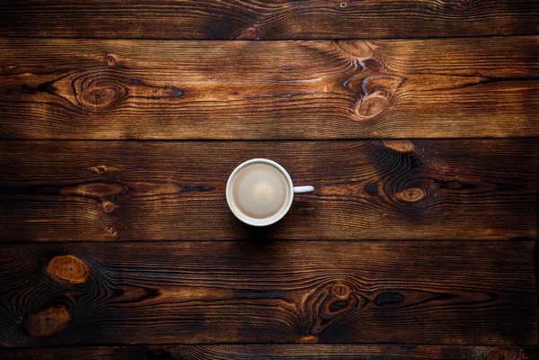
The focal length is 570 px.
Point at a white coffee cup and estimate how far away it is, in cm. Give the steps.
Location: (280, 211)
Opposite edges: (226, 200), (313, 187)
Size in the image = √((313 − 226)² + (200 − 187)²) = 88 px
Real size ≈ 11.2 cm
Depth = focal length × real size / size in the image = 570 × 11.2 / 88 = 72.5 cm
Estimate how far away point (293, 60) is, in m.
0.78
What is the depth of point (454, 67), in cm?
77.6
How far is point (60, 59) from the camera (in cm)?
77.9
